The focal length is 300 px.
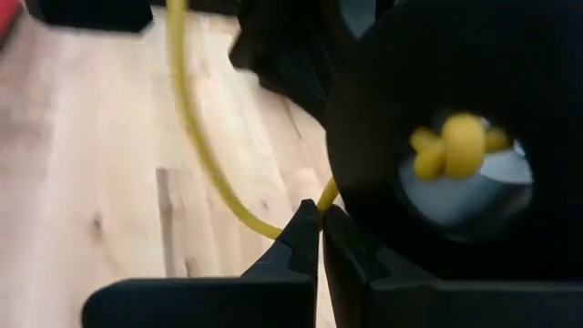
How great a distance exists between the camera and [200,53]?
0.42m

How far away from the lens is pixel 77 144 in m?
0.28

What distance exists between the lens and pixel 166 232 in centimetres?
25.7

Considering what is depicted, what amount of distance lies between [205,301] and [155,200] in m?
0.26

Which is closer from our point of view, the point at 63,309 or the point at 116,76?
the point at 63,309

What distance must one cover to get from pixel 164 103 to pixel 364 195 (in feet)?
1.04

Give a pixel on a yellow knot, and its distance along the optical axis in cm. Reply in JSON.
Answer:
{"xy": [460, 145], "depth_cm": 6.4}

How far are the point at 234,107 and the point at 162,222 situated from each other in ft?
0.57

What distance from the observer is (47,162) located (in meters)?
0.26

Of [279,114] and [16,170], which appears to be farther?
[279,114]

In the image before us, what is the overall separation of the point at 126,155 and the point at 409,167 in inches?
11.31

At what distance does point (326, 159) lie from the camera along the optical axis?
1.215 feet

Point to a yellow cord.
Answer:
(197,137)

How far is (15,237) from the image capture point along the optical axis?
221mm

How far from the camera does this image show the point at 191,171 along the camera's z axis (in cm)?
30.1

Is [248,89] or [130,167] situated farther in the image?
[248,89]

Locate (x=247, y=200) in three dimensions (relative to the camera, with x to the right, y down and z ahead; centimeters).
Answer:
(-4.7, 3.6, 30.1)

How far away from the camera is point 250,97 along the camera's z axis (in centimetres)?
39.6

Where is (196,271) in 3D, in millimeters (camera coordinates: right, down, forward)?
(-81, 88, 246)
